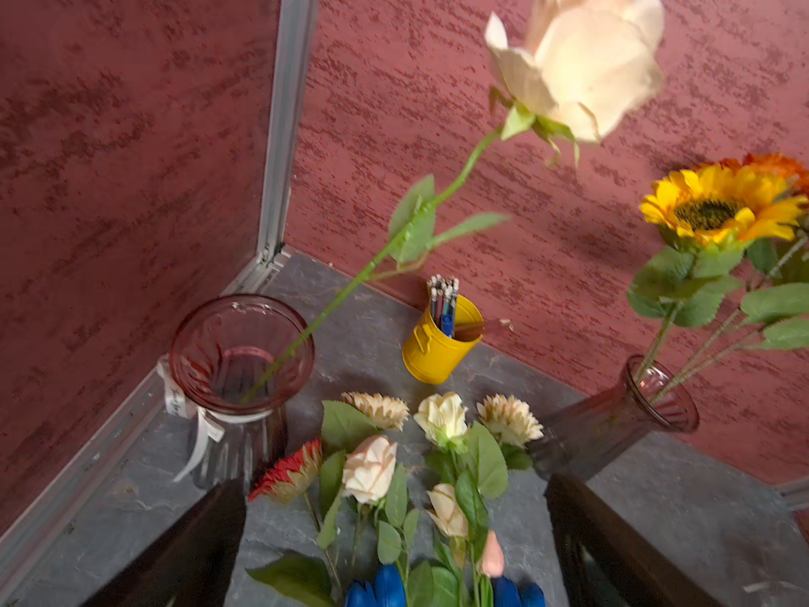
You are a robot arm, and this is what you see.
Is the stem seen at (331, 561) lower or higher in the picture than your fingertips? lower
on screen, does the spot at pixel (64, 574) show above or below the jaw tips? below
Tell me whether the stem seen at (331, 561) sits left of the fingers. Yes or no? yes
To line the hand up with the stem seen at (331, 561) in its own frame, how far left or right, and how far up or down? 6.9 cm to the left, 30.6 cm down
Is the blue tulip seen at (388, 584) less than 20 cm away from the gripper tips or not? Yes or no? no
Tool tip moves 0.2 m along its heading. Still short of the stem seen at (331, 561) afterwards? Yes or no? no
